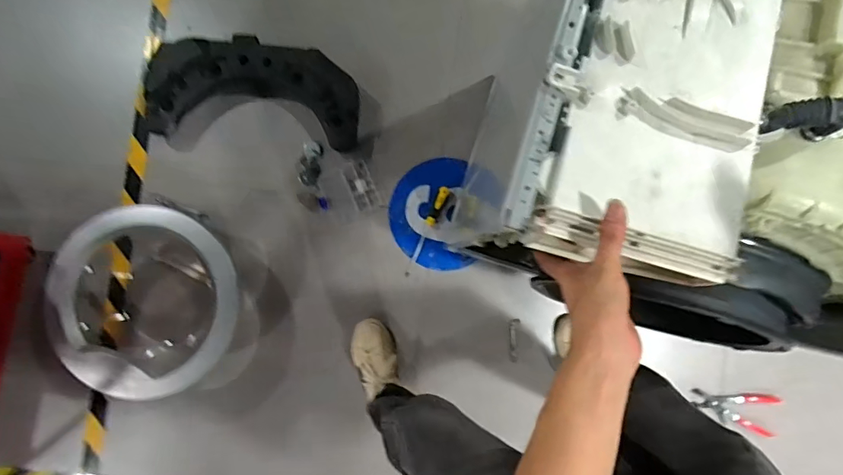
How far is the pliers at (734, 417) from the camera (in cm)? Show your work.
Edges: (691, 389), (774, 435)
Actual size parallel to the image plane: about 24.3 cm
Size in pixels = sqrt((774 - 691)^2 + (435 - 389)^2) = 95 px
Focal length: about 460 px
Distance = focal length * actual size / size in pixels = 460 * 24.3 / 95 = 117.7 cm
